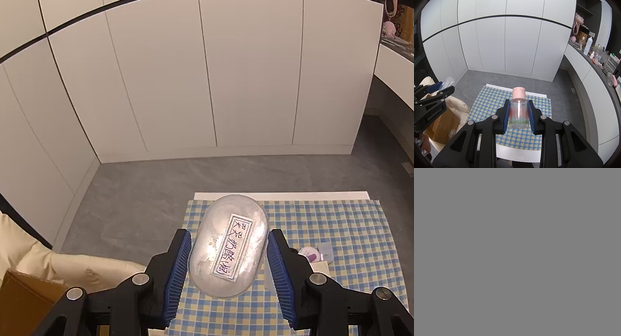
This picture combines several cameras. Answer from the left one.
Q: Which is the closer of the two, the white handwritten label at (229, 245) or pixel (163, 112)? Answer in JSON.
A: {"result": "white handwritten label at (229, 245)"}
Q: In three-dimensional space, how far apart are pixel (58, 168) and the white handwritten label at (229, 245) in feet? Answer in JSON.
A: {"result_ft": 4.5}
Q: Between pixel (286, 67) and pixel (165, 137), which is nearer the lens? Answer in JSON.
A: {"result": "pixel (286, 67)"}
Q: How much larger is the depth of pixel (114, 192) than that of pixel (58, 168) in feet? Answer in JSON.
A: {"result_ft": 0.7}
